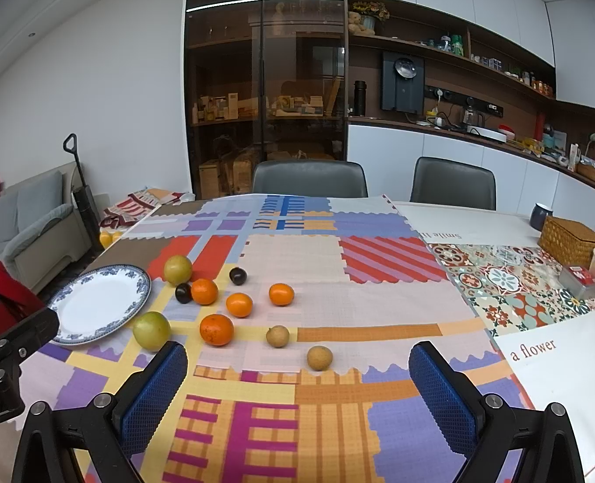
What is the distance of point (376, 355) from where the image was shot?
284 mm

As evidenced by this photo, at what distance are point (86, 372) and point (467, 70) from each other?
2211mm

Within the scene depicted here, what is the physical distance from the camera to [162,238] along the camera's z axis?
1.878 feet

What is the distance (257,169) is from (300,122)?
0.72 metres

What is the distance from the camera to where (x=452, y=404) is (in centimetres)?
6.3

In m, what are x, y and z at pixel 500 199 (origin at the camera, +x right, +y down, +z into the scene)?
(1.201, -0.279, 1.261)

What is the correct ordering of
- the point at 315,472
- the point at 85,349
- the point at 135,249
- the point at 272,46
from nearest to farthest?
1. the point at 315,472
2. the point at 85,349
3. the point at 135,249
4. the point at 272,46

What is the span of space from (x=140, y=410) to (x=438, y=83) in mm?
1955

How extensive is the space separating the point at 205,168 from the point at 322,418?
145.8 cm

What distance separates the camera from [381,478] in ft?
0.50

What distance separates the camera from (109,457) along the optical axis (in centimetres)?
3.6

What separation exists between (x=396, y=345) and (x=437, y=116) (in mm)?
1616

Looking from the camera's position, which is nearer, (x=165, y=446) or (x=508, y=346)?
(x=165, y=446)

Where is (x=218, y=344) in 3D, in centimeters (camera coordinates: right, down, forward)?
(-9.2, 11.9, 28.9)

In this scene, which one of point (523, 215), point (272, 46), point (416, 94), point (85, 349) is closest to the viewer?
point (85, 349)

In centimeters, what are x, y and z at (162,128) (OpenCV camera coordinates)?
(-89.7, -77.1, 153.5)

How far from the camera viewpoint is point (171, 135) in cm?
156.2

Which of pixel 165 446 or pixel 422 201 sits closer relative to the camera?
pixel 165 446

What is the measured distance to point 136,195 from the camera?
5.082ft

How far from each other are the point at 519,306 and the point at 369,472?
0.38 m

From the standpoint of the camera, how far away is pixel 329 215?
2.244ft

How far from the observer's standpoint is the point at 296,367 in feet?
0.89

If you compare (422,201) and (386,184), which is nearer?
(422,201)
